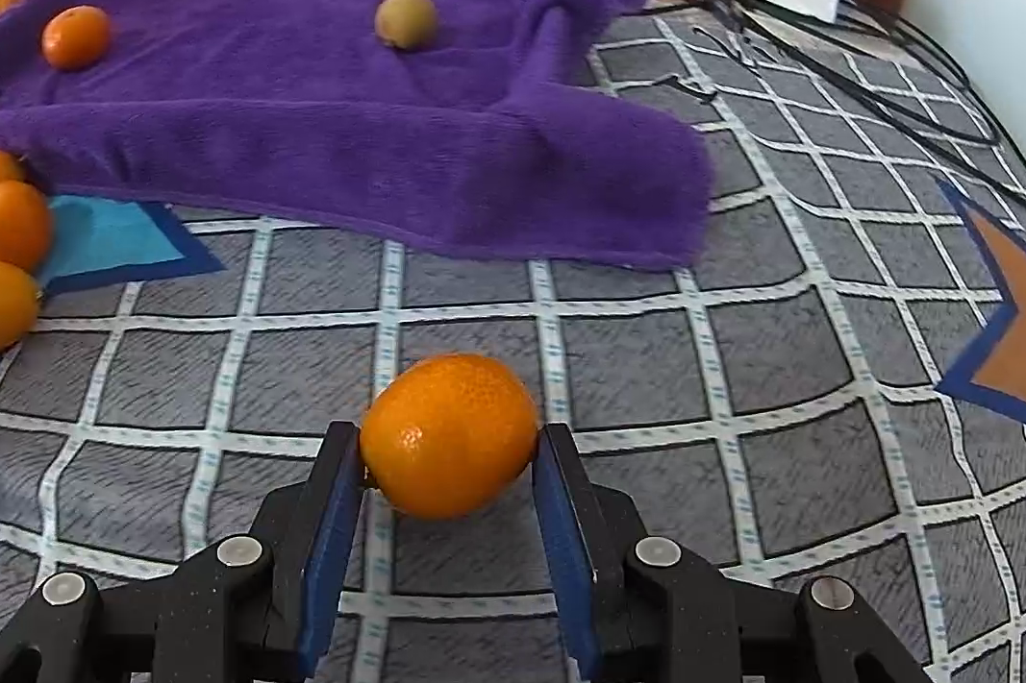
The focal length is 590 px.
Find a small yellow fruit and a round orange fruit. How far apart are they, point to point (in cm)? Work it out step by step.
Small yellow fruit: at (407, 18), depth ≈ 23.6 cm
Round orange fruit: at (449, 434), depth ≈ 10.4 cm
Offset in the image plane ≈ 14.3 cm
Depth offset = 23.6 - 10.4 = 13.2 cm
Total distance = √(offset in the image plane² + depth offset²) = √(14.3² + 13.2²) = 19.5 cm
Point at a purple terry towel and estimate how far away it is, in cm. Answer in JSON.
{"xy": [246, 84], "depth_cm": 23.7}
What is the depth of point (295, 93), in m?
0.229
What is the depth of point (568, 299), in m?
0.162
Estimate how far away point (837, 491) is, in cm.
11.4
